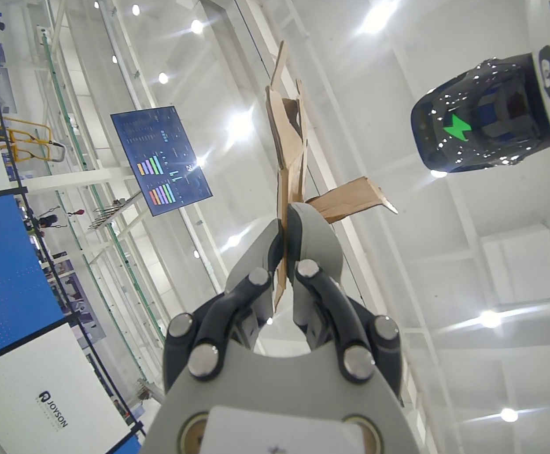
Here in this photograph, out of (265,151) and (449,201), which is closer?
(449,201)

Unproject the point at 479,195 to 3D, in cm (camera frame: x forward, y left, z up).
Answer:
(312.1, -319.8, 48.5)

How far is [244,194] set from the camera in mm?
4633

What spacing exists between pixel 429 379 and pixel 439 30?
20.763ft

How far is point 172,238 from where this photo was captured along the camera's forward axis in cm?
516.7

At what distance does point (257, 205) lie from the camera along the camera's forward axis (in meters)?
4.611

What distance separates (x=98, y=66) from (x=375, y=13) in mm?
5599

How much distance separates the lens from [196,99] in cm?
441.9

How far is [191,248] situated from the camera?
5086mm

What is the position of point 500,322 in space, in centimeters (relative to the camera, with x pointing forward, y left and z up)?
(352.1, -398.3, -169.6)

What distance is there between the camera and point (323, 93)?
368.1cm

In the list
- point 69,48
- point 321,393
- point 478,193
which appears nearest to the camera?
point 321,393

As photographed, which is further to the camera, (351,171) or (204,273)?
(204,273)

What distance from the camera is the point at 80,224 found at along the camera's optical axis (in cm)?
504.0

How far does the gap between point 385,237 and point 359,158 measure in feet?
5.304

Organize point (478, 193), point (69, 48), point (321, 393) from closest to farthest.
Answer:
point (321, 393) < point (478, 193) < point (69, 48)

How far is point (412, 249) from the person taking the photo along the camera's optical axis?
3.965 meters

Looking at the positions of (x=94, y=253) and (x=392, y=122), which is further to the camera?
(x=94, y=253)

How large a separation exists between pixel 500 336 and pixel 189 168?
6.305m

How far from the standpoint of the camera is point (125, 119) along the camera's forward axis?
303.1 cm

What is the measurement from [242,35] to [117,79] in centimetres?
308.0

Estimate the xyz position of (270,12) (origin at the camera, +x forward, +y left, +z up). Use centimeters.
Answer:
(352.7, 8.0, 394.6)

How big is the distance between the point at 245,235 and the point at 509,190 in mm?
4610
